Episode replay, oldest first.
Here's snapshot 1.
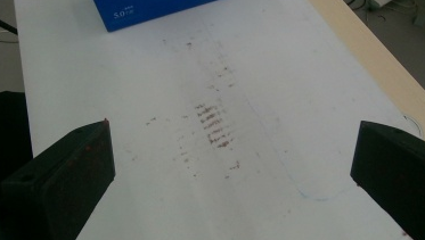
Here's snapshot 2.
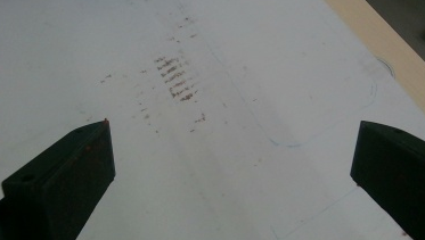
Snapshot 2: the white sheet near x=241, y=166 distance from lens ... 11 inches
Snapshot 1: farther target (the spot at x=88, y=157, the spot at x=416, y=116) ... the spot at x=416, y=116
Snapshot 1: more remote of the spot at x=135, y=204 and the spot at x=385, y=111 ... the spot at x=385, y=111
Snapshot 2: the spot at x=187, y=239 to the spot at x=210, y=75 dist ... 8 inches
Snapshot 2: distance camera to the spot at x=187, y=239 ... 10 inches
